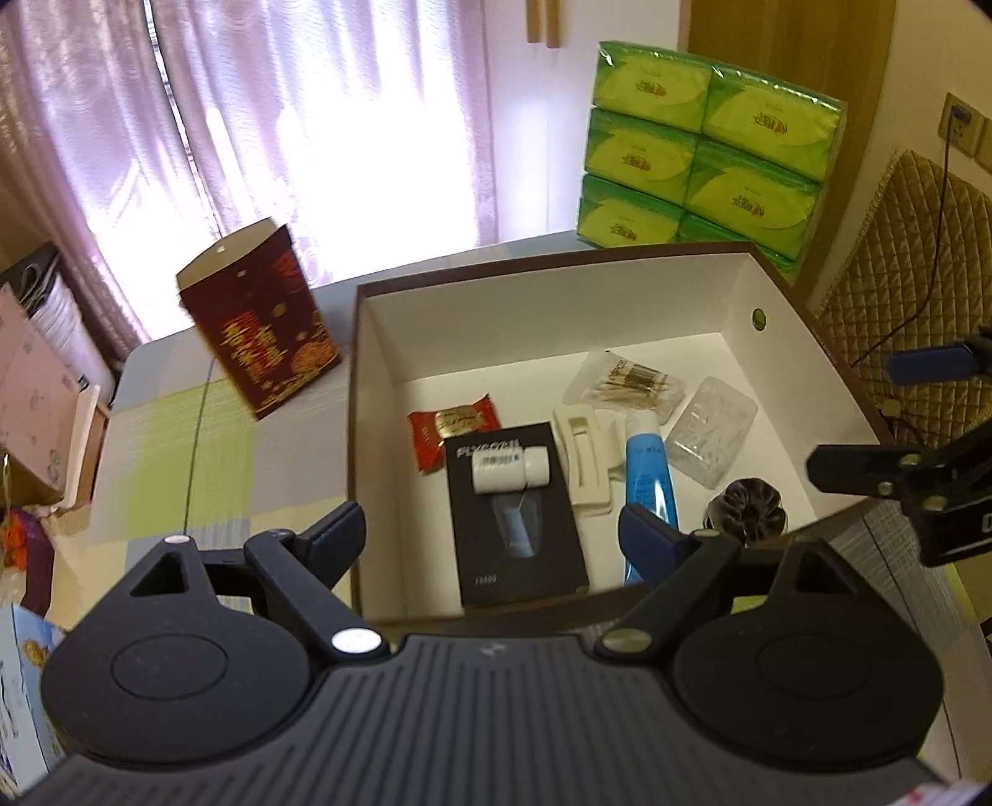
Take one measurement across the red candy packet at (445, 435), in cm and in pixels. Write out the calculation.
Physical span: about 6.8 cm
Endpoints: (413, 443), (499, 423)
Span in pixels = sqrt((499 - 413)^2 + (443 - 423)^2) = 88 px
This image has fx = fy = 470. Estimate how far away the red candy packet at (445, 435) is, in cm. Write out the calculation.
Depth = focal length * physical span / span in pixels = 470 * 6.8 / 88 = 36.3 cm
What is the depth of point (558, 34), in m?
0.614
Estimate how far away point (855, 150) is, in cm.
55.8
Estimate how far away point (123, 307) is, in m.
1.018
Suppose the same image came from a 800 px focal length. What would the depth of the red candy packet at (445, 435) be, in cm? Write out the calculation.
Depth = focal length * physical span / span in pixels = 800 * 6.8 / 88 = 61.8 cm
